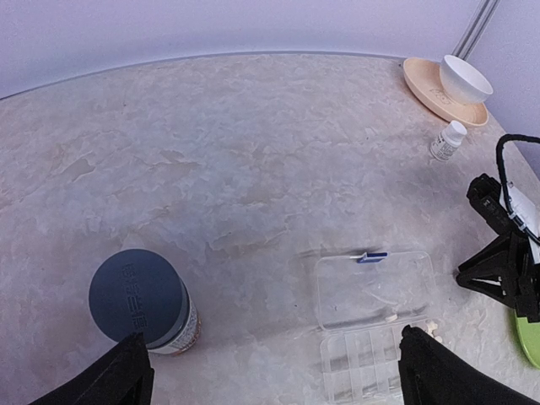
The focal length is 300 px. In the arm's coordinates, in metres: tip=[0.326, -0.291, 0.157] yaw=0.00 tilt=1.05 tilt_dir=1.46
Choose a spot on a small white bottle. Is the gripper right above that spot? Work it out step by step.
Small white bottle: pixel (447, 143)
Where the gripper would land: (242, 366)
Offset right in the image ~ 0.273 m
Offset up in the image ~ 0.256 m
Image right, in the arm's axes = (cos(yaw), sin(yaw)) = (cos(0.00), sin(0.00)) = (1.000, 0.000)
Image up, in the arm's axes = (-sin(yaw), cos(yaw)) = (0.000, 1.000)
Move = offset right * image right + offset up * image up = 0.273 * (1.000, 0.000) + 0.256 * (0.000, 1.000) = (0.273, 0.256) m
New position = tip + move = (0.326, -0.291) + (0.273, 0.256) = (0.599, -0.035) m
Distance to move = sqrt(0.273**2 + 0.256**2) = 0.374 m
Lined up (within 0.02 m)? 0.374 >= 0.02, so no
